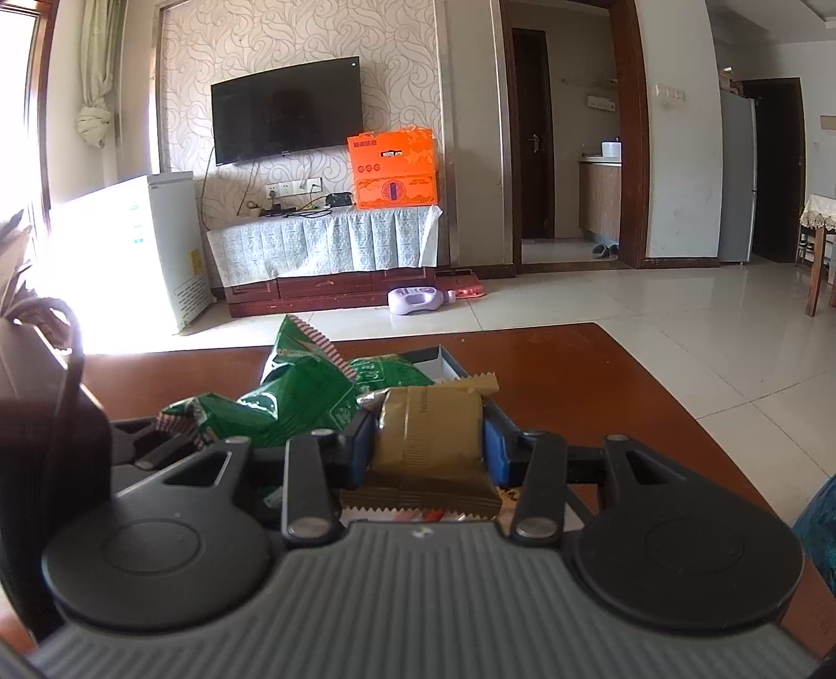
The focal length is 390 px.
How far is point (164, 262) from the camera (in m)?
1.841
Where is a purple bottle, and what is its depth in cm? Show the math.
Location: (405, 300)
Edges: (389, 303), (454, 294)
Apparent size = sqrt((454 - 389)^2 + (303 - 294)^2) = 66 px
Actual size ≈ 36.0 cm
Distance from the camera = focal length * actual size / apparent size = 390 * 36.0 / 66 = 212.7 cm
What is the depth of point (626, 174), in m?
2.593
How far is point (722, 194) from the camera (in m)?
2.569
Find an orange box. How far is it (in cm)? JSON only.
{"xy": [393, 166], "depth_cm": 185.3}
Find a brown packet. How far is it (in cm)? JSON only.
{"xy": [407, 479], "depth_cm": 11.0}
